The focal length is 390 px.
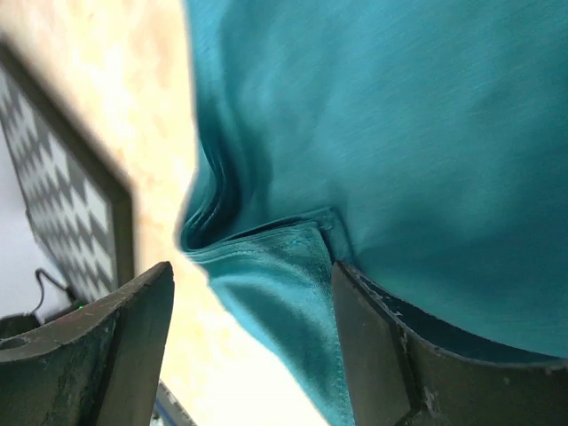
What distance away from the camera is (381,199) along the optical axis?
0.134m

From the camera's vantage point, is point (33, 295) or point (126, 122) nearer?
point (126, 122)

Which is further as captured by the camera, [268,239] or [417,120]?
[268,239]

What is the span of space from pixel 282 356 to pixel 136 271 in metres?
0.212

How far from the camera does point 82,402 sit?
0.069m

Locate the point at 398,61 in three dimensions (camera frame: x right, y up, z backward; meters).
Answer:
(0.033, 0.044, -0.113)

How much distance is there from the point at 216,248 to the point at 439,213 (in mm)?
108

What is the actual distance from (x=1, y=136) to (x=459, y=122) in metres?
0.789

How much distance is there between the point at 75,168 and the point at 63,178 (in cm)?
5.3

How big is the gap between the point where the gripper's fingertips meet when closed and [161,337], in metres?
0.042

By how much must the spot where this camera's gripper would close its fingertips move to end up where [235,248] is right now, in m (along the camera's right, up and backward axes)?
(-0.011, 0.005, -0.033)

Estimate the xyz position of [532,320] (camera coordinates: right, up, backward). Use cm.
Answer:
(7.1, -3.1, -11.2)

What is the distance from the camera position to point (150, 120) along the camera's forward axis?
23.2 centimetres

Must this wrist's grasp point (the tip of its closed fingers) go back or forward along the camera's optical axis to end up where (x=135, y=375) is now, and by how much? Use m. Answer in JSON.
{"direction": "back", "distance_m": 0.050}

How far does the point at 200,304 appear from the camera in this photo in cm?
28.4

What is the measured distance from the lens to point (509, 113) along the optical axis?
9.8 cm

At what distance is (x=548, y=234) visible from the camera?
0.102m

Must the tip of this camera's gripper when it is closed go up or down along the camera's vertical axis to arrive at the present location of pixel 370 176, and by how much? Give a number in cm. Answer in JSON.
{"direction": "up", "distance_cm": 3.4}

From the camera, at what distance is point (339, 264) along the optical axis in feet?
0.464

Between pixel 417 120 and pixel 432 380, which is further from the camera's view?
pixel 417 120

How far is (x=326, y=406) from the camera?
196mm

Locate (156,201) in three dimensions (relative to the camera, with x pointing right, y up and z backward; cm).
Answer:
(-9.1, 0.8, -27.0)

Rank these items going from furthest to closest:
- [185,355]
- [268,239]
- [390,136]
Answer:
1. [185,355]
2. [268,239]
3. [390,136]

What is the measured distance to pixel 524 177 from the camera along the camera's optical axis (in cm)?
10.1

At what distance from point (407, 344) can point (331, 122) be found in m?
0.083

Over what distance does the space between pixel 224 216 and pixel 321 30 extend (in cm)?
10.2

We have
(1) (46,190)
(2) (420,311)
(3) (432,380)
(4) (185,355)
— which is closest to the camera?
(3) (432,380)
